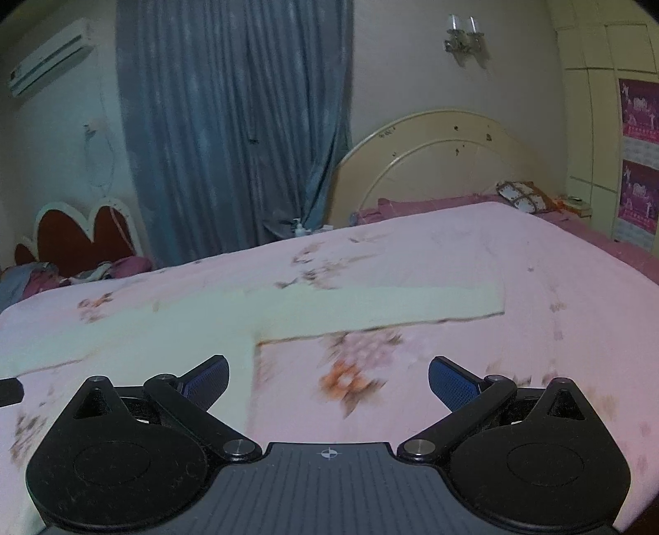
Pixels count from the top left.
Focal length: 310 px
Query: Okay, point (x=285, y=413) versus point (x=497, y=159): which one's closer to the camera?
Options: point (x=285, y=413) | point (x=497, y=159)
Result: point (x=285, y=413)
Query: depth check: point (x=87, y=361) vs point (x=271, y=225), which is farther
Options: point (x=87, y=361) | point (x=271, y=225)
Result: point (x=271, y=225)
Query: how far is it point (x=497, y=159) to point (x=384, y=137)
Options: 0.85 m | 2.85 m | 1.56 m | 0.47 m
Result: 0.85 m
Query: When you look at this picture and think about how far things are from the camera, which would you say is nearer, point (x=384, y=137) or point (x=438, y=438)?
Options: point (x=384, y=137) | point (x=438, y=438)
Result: point (x=438, y=438)
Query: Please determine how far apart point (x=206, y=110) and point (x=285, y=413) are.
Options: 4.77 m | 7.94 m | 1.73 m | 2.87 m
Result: 1.73 m
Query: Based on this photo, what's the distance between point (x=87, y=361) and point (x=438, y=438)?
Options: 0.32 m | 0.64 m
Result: 0.64 m
